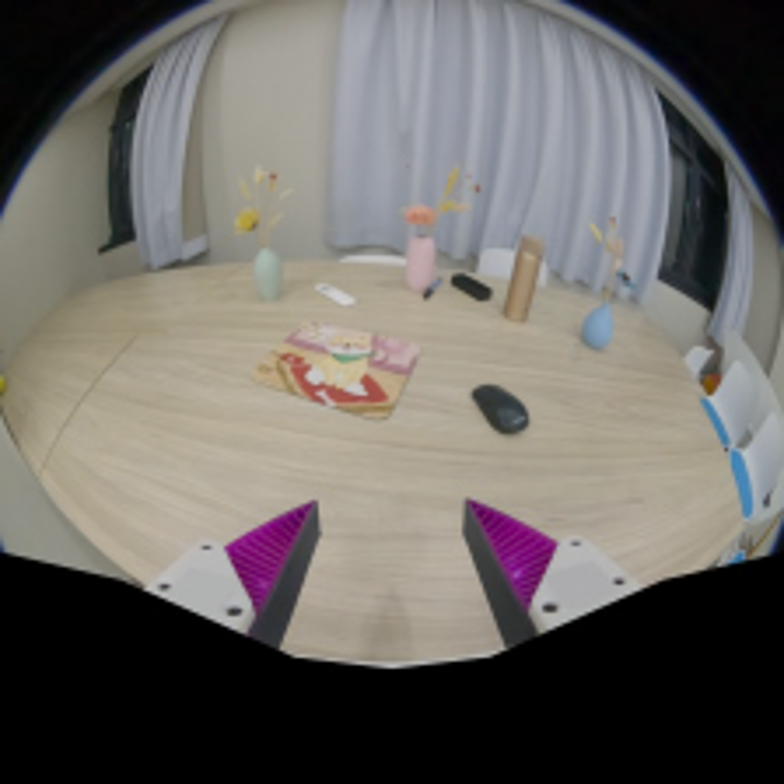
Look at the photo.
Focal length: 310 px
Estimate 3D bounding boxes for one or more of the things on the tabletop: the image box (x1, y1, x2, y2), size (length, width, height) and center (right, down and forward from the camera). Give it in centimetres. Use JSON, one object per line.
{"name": "black computer mouse", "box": [472, 385, 528, 434], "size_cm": [9.6, 5.5, 3.2], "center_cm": [16.6, 2.6, 45.0]}

